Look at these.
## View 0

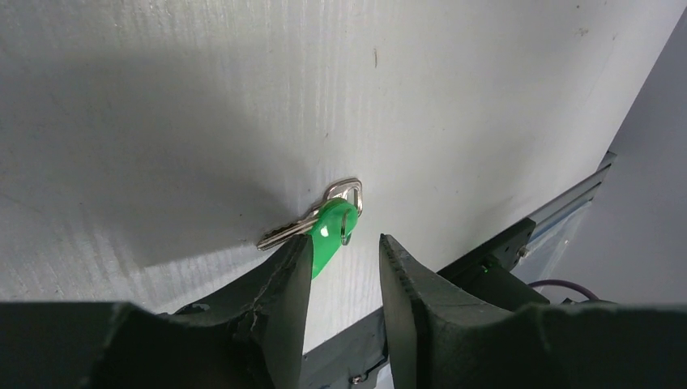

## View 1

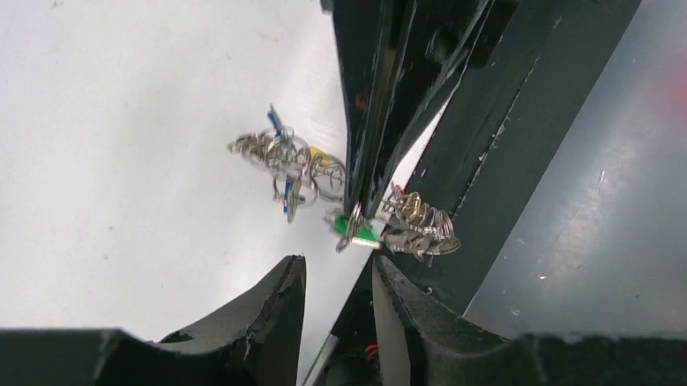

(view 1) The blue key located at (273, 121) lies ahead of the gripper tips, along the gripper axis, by twenty-five centimetres.
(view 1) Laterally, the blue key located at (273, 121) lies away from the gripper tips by seven centimetres to the left.
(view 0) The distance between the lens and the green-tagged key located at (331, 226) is sixteen centimetres.
